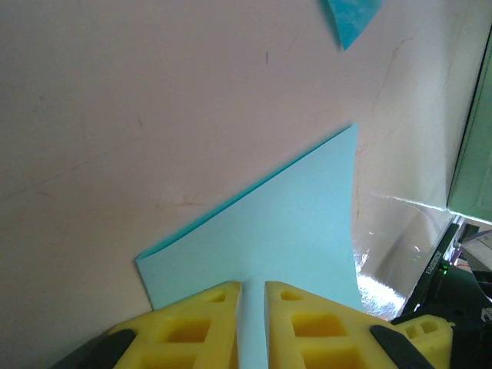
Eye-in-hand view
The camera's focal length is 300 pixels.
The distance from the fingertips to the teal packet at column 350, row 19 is 0.093 meters.
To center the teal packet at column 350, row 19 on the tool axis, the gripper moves 0.032 meters right and 0.078 meters up.
